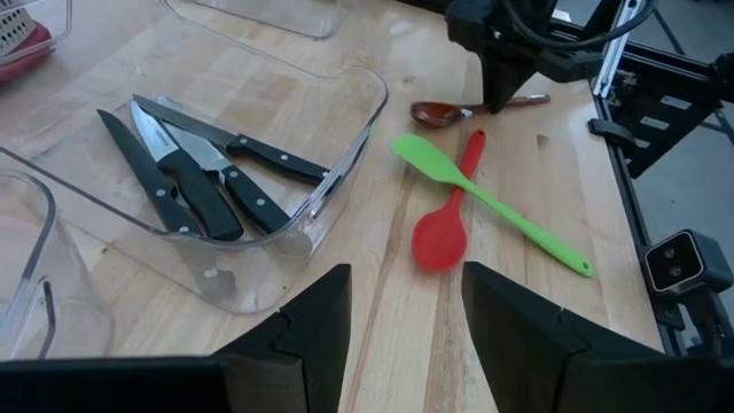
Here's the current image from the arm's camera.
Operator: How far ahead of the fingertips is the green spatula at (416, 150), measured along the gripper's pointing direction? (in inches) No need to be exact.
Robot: 9 in
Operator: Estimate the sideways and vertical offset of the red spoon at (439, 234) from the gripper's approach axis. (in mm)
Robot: Right by 43 mm; down by 60 mm
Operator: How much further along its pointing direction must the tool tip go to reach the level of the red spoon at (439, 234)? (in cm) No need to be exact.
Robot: 17 cm
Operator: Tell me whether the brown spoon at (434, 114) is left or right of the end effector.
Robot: Right
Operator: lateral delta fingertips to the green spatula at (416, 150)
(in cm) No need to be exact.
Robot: Right by 3 cm
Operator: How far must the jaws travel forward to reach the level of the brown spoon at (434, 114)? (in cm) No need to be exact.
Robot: 30 cm
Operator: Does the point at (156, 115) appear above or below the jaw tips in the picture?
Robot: Above
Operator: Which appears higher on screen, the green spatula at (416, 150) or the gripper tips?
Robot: The green spatula at (416, 150)
